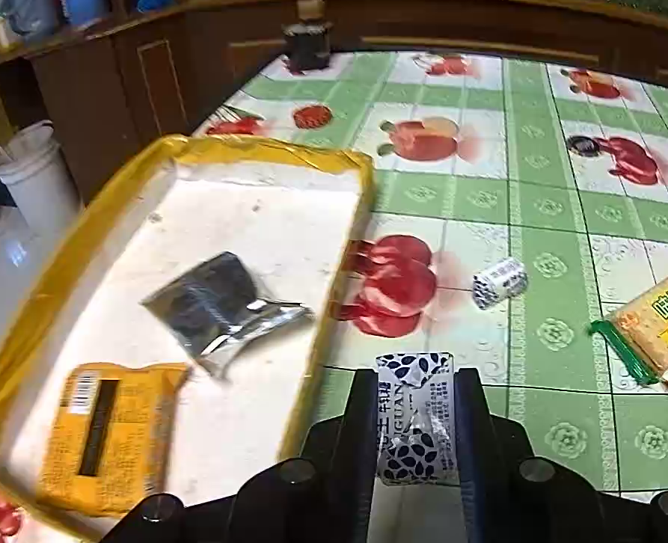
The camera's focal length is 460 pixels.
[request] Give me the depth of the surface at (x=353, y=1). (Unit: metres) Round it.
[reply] About 1.11 m from the camera.
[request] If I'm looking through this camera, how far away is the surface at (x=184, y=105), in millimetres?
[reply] The depth is 1435 mm.
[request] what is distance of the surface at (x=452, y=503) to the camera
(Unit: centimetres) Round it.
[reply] Approximately 19 cm.
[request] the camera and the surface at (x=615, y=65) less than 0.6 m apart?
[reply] no
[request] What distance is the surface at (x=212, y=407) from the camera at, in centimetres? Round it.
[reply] Roughly 24 cm from the viewpoint.
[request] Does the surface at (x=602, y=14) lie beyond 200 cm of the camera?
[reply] no
